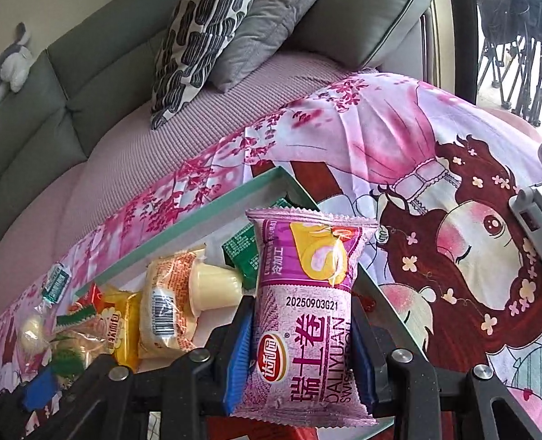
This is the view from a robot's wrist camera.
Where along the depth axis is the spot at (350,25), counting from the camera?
Along the camera's viewing axis, the spot at (350,25) is 421 millimeters out.

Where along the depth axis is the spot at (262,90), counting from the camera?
Along the camera's viewing axis, the spot at (262,90) is 469 millimeters out.

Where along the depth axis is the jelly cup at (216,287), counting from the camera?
Along the camera's viewing axis, the jelly cup at (216,287) is 200 millimeters out.

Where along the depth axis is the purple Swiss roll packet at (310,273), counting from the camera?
Along the camera's viewing axis, the purple Swiss roll packet at (310,273) is 100 millimeters out.

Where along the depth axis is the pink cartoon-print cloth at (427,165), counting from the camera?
Along the camera's viewing axis, the pink cartoon-print cloth at (427,165) is 237 millimeters out.

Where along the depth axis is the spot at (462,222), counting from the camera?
Along the camera's viewing axis, the spot at (462,222) is 185 millimeters out.

